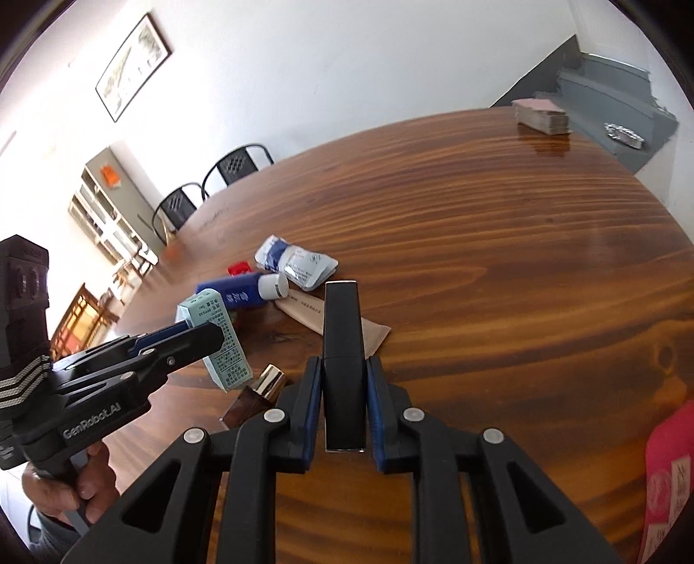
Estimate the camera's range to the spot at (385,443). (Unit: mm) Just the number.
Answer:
71
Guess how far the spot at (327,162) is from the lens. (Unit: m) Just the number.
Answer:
0.471
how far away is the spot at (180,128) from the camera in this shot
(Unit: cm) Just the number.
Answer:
165.6
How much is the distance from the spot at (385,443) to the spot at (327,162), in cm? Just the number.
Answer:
50.3
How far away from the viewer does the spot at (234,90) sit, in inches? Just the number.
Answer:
54.6
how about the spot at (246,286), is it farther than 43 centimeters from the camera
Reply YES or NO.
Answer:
NO
